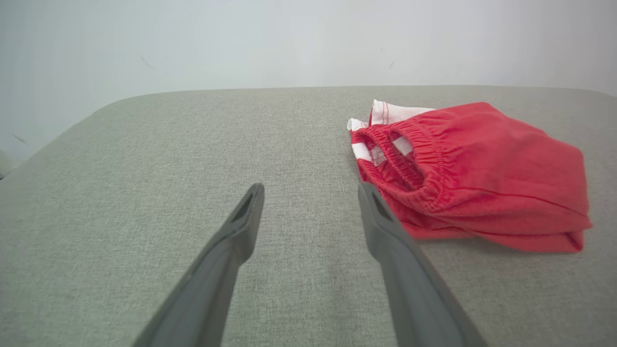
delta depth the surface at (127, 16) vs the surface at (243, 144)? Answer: The range offset of the surface at (127, 16) beyond the surface at (243, 144) is 23.8cm.
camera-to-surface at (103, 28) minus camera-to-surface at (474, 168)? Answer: The distance from the camera to the surface at (103, 28) minus the distance to the surface at (474, 168) comes out to 35.5cm.
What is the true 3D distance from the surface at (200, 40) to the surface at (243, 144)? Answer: Going straight from the surface at (200, 40) to the surface at (243, 144) covers 45.1cm.
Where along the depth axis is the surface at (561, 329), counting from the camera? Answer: Looking through the camera, the surface at (561, 329) is about 13.6cm away.
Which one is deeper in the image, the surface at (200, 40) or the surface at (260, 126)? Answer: As for the surface at (260, 126) and the surface at (200, 40), the farther away is the surface at (200, 40).
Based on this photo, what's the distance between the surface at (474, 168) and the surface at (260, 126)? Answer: The 3D distance between the surface at (474, 168) and the surface at (260, 126) comes to 22.6cm.
